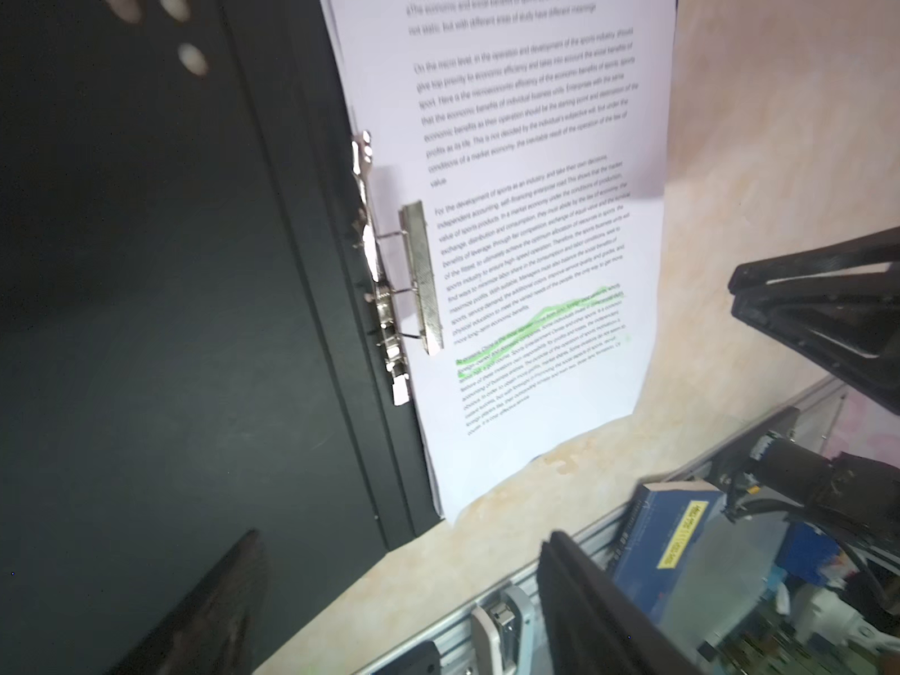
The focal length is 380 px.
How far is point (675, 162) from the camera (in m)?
0.265
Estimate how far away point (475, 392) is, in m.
0.246
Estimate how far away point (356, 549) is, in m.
0.243
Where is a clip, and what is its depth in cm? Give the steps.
Location: (420, 274)
Edge pixels: (368, 270), (430, 261)
Apparent size = sqrt((430 - 368)^2 + (270 - 261)^2) = 63 px
Physical size: about 3.2 cm
Depth = focal length * physical size / apparent size = 380 * 3.2 / 63 = 19.3 cm
